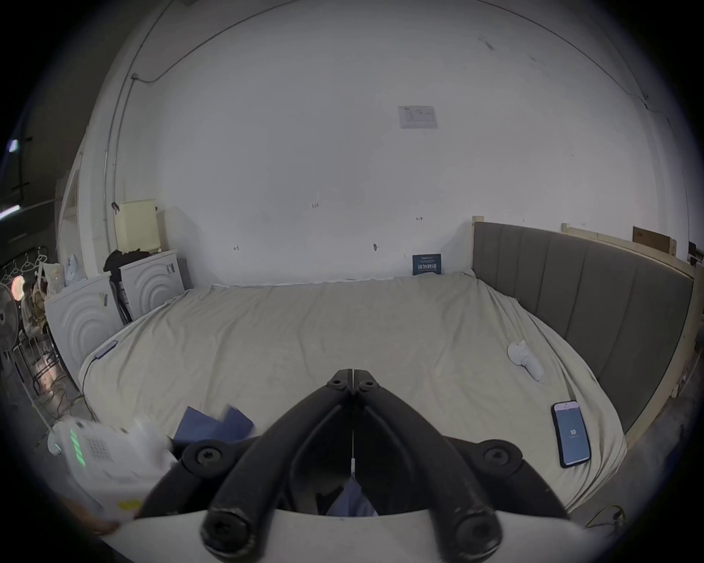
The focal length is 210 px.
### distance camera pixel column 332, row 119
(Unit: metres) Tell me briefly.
Along the camera's viewing axis, pixel column 332, row 119 is 1.021 metres out.

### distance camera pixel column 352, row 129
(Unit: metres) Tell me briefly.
Along the camera's viewing axis, pixel column 352, row 129 is 1.033 metres out.

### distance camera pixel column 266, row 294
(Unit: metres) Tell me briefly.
Along the camera's viewing axis, pixel column 266, row 294 is 1.079 metres out.

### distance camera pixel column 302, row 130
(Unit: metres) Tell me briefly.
Along the camera's viewing axis, pixel column 302, row 130 is 1.060 metres out.

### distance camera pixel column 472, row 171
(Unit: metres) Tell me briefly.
Along the camera's viewing axis, pixel column 472, row 171 is 1.017 metres out.

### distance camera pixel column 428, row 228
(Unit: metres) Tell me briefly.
Along the camera's viewing axis, pixel column 428, row 228 is 1.164 metres out.

